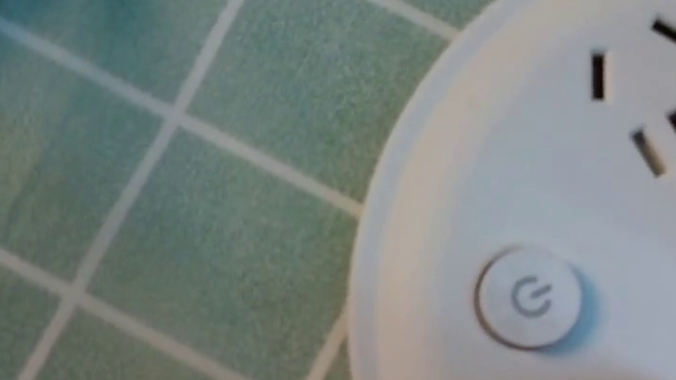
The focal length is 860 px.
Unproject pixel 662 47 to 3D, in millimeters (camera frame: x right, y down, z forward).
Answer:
(51, -22, 134)

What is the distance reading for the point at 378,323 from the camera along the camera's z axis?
13.6cm

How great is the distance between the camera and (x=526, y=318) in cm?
12.8

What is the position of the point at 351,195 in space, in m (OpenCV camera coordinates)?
(0.002, 0.001, 0.161)

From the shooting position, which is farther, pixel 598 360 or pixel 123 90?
pixel 123 90

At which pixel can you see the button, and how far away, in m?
(530,297), 0.129 m

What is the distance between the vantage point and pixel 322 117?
0.164 m

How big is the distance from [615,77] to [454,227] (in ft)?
0.114

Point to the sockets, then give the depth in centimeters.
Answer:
(665, 94), 13.3 centimeters

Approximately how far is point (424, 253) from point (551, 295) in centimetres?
2.1

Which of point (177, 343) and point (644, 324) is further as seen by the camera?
point (177, 343)

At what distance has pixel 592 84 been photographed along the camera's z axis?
0.135 m

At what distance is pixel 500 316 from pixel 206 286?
5.8cm

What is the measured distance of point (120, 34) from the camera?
0.169 m

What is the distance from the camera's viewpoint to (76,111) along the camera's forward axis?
167mm

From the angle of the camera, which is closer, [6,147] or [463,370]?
[463,370]

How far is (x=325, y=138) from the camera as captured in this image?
16.3cm

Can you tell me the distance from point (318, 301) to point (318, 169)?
2.5 cm

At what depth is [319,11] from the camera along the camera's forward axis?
167mm
